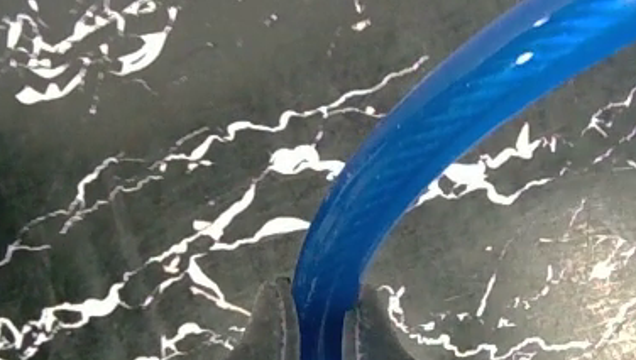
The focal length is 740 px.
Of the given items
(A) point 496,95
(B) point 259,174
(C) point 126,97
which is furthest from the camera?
(C) point 126,97

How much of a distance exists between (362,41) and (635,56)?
109mm

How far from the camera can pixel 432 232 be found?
0.967ft

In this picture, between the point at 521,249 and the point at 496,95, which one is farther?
the point at 521,249

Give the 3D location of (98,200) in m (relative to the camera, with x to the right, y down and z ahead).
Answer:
(-0.099, 0.009, 0.333)

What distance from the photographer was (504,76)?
9.2cm

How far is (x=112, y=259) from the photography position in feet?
1.074

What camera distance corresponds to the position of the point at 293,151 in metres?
0.314

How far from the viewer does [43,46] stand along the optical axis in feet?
1.153

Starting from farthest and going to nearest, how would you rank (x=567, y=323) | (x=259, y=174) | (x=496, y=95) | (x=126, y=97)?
(x=126, y=97), (x=259, y=174), (x=567, y=323), (x=496, y=95)

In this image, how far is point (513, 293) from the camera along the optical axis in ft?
0.931

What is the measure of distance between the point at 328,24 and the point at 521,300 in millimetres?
140

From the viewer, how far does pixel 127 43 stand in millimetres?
340

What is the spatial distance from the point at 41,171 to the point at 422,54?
18.2 cm

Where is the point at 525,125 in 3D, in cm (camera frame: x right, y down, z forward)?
(8.3, -2.1, 29.2)

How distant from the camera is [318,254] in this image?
0.116m

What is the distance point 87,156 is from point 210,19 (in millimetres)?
84

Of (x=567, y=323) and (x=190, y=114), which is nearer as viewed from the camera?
(x=567, y=323)

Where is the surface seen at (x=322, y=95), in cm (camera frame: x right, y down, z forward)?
(0.2, -3.6, 31.4)

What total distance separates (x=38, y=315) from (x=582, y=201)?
241 millimetres

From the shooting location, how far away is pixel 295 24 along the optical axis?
12.66 inches

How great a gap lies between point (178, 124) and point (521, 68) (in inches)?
9.98

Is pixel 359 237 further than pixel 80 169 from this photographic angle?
No
